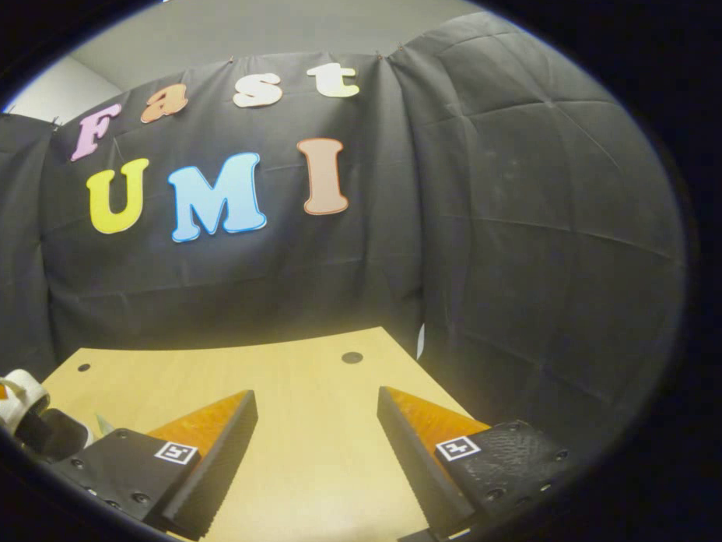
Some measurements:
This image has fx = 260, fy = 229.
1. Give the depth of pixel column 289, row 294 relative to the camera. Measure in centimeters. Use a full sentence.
The camera sees pixel column 289, row 294 at a depth of 82.3 cm.
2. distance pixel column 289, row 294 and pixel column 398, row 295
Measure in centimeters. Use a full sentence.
The segment joining pixel column 289, row 294 and pixel column 398, row 295 has a length of 41.2 cm.
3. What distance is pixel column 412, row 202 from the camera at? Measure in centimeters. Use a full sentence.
The picture puts pixel column 412, row 202 at a depth of 92.5 cm.
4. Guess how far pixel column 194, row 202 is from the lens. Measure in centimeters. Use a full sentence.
The distance between the lens and pixel column 194, row 202 is 70.1 cm.
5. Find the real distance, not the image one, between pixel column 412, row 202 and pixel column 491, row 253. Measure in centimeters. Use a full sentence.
Pixel column 491, row 253 lies at a distance from pixel column 412, row 202 of about 38.0 cm.
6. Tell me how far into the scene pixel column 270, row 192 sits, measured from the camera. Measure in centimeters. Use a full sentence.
In camera coordinates, pixel column 270, row 192 has a depth of 79.5 cm.
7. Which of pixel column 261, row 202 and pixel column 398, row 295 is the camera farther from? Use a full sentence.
Seen from the camera, of pixel column 261, row 202 and pixel column 398, row 295 the further one is pixel column 398, row 295.
